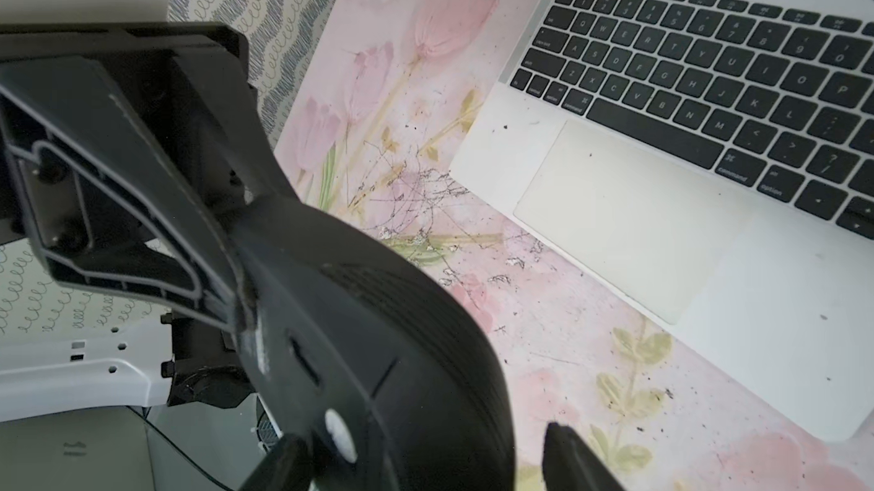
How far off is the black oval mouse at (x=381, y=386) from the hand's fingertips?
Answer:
Roughly 0.038m.
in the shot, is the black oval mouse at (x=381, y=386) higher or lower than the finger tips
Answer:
Higher.
